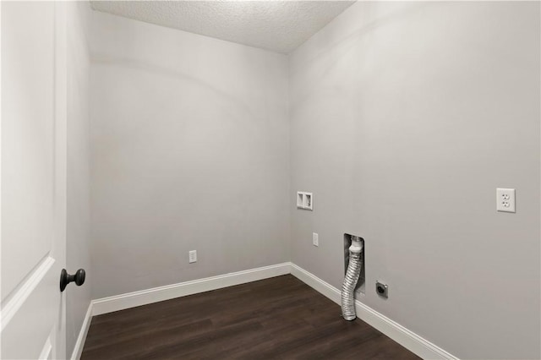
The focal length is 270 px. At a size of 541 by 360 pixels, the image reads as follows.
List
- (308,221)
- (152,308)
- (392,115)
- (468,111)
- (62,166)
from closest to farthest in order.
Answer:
(62,166) < (468,111) < (392,115) < (152,308) < (308,221)

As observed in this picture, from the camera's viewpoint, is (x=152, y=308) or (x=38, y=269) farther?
(x=152, y=308)

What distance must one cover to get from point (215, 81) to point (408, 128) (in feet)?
6.57

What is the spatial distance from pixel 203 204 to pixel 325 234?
1.33 metres

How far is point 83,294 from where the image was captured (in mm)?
2021

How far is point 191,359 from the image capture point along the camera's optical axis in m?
1.83

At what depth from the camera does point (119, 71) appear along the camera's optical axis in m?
2.48

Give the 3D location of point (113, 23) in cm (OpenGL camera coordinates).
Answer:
(-145, 145, -246)

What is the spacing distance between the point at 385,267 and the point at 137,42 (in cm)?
299

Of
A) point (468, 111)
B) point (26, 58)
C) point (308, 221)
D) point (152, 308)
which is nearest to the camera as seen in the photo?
point (26, 58)

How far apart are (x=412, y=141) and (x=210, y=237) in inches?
84.0

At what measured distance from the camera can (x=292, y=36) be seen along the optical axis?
2.89 m

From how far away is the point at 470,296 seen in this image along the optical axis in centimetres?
158

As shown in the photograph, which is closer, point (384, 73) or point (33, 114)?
point (33, 114)

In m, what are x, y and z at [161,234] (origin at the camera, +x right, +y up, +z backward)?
(-1.09, -0.55, -2.67)

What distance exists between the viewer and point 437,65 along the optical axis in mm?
1712

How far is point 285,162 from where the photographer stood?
131 inches

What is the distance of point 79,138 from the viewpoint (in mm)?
1868

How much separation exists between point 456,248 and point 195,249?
2287 millimetres

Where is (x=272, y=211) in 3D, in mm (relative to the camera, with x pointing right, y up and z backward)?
(26, -386, -3248)

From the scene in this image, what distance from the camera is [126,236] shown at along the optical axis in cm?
253

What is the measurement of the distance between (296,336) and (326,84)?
228 centimetres

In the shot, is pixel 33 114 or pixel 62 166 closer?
pixel 33 114
